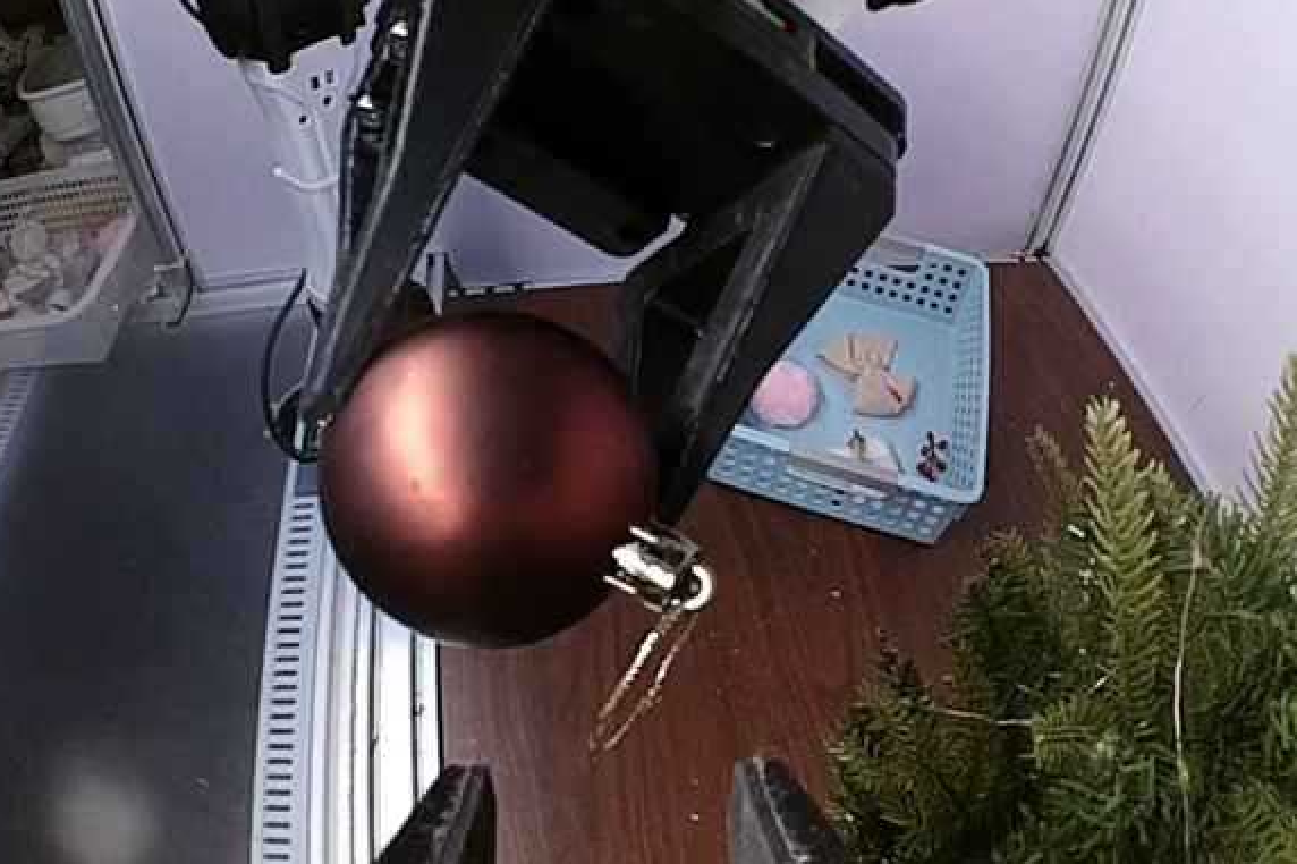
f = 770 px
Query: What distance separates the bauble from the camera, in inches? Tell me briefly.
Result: 3.5in.
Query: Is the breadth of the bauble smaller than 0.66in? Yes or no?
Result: no
